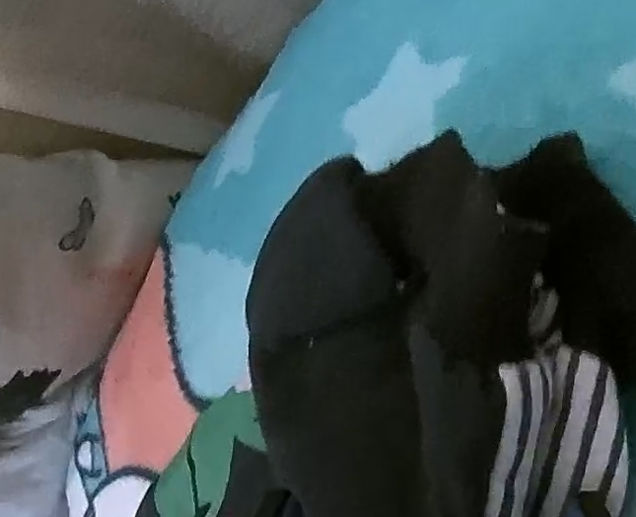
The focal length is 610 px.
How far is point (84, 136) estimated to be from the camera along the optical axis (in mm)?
323

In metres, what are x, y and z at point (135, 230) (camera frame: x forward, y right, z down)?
(0.350, -0.109, -0.019)

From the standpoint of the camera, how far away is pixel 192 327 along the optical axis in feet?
0.982

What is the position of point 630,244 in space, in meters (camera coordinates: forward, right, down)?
(0.116, 0.065, -0.004)

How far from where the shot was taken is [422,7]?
0.215 metres

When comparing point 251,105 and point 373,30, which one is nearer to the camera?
point 373,30

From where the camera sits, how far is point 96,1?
276 mm

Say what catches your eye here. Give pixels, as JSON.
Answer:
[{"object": "pants", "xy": [380, 376]}]

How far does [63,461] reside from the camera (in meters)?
0.441

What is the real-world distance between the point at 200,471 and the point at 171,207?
17.1 centimetres

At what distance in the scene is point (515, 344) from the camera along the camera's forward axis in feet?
0.380

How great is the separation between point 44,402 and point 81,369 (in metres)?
0.044

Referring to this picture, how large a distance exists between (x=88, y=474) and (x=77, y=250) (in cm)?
18.0

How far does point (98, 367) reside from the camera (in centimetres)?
41.8

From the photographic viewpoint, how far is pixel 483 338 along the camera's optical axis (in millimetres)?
116

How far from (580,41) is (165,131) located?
0.251 meters

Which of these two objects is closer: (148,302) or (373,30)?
(373,30)

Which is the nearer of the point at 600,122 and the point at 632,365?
the point at 632,365
